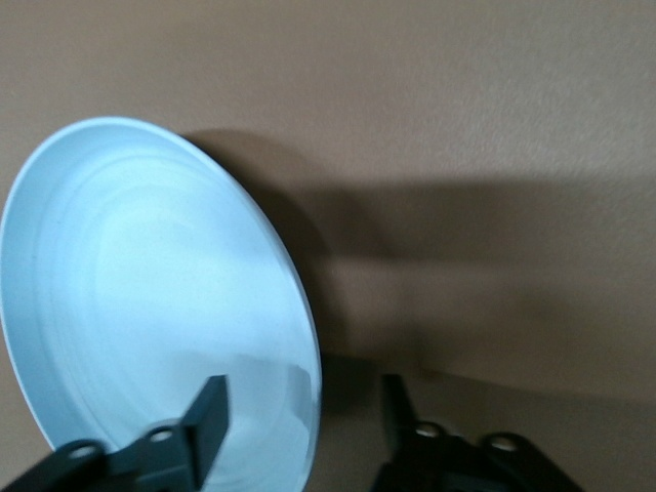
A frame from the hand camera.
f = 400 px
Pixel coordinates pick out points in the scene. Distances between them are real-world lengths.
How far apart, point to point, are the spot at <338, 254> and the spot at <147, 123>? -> about 0.099 meters
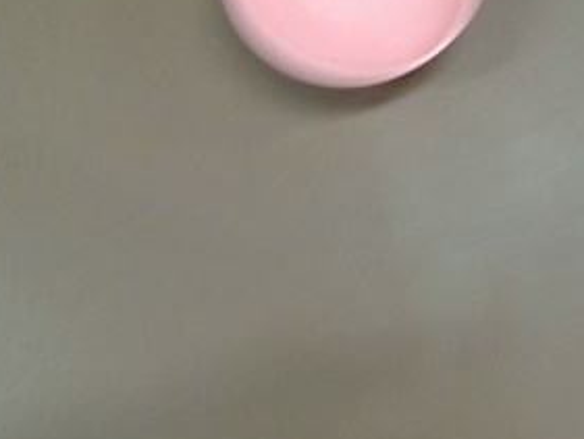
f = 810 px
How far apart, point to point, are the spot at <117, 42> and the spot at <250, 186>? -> about 0.114 meters
